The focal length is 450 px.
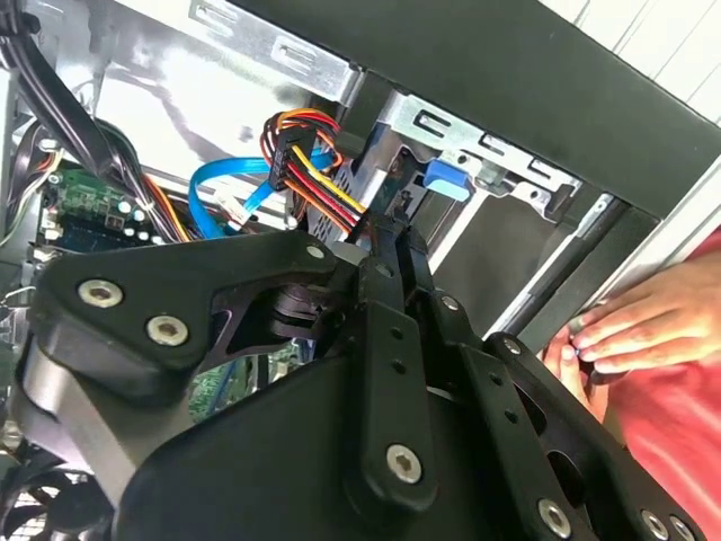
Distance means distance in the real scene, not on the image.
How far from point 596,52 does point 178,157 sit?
259 mm

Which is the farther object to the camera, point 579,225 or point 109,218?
point 109,218

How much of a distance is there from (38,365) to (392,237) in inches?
4.15

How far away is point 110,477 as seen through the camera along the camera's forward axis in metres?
0.065

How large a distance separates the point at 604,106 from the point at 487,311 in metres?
0.120

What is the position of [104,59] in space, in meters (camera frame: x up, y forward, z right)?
(0.100, 0.211, -0.122)

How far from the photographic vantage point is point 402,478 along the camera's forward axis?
0.207 feet

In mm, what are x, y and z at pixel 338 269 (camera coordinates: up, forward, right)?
(-1, 124, -6)

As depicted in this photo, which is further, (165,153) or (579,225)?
(165,153)

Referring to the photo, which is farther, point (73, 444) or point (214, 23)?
point (214, 23)

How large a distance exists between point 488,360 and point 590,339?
0.393m

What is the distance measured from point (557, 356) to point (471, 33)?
0.406 meters

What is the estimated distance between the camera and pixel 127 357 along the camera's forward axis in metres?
0.066

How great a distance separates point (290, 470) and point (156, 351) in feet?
0.089

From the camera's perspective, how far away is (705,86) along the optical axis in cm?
33.5

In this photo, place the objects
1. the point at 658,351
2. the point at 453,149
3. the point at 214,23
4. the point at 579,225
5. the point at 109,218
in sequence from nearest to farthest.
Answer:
the point at 214,23
the point at 453,149
the point at 579,225
the point at 109,218
the point at 658,351

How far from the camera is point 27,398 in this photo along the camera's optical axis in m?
0.075

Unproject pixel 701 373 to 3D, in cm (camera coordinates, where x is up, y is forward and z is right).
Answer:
(-14.1, 58.5, 45.4)

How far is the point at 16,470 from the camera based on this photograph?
0.338 meters

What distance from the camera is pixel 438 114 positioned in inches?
5.48

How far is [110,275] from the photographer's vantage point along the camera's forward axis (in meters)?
0.076

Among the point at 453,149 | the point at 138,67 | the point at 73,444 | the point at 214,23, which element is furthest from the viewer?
the point at 138,67

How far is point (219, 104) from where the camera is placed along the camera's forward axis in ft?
0.947
